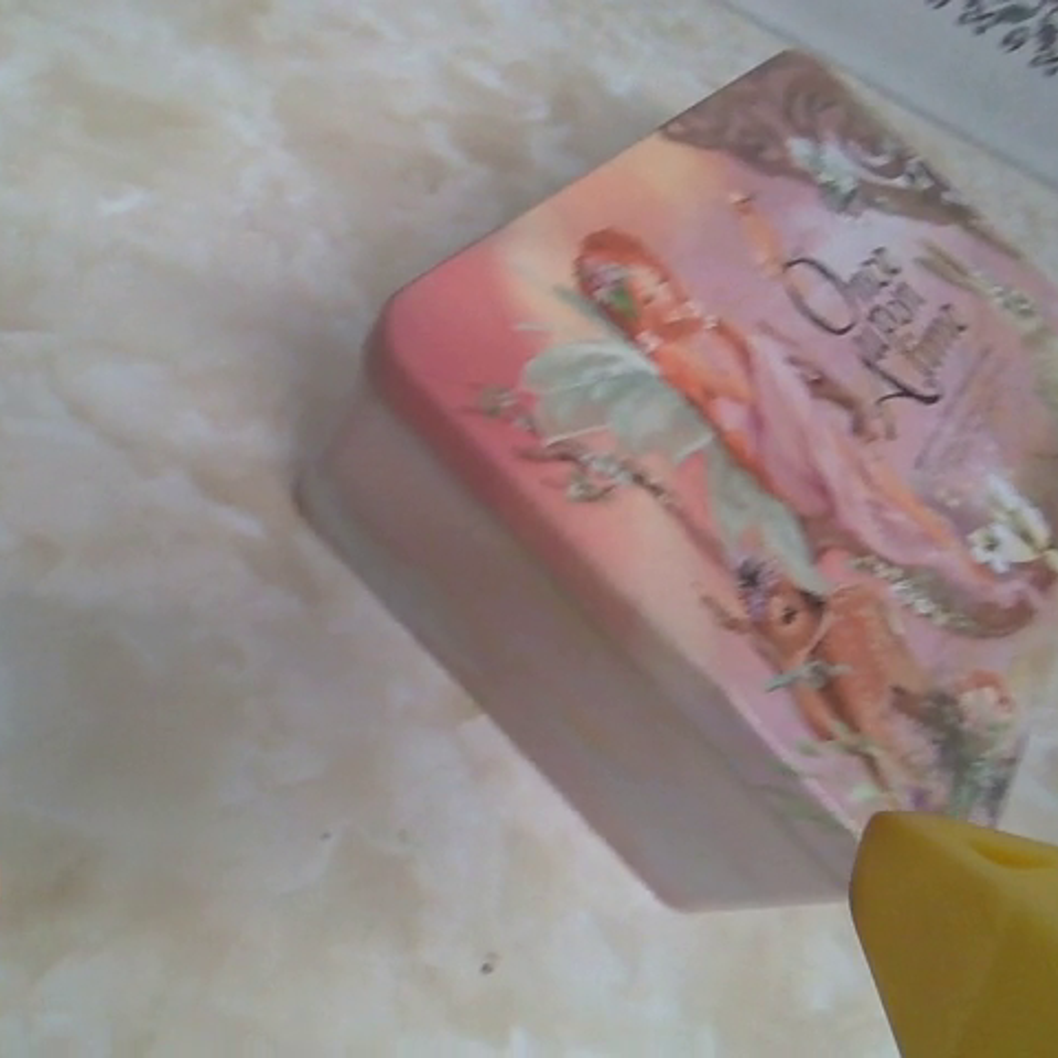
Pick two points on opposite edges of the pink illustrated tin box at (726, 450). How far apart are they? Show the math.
True span ≈ 17.7 cm
Edge pixels: (515, 221), (1016, 763)
Span in pixels = √((1016 − 515)² + (763 − 221)²) = 738 px
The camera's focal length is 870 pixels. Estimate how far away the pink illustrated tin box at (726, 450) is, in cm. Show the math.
Distance from the camera = focal length × true span ÷ span in pixels = 870 × 17.7 ÷ 738 = 20.9 cm
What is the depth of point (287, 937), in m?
0.207
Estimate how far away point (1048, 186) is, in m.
0.556
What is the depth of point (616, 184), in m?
0.237
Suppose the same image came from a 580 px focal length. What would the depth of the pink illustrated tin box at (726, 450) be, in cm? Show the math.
Distance from the camera = focal length × true span ÷ span in pixels = 580 × 17.7 ÷ 738 = 13.9 cm
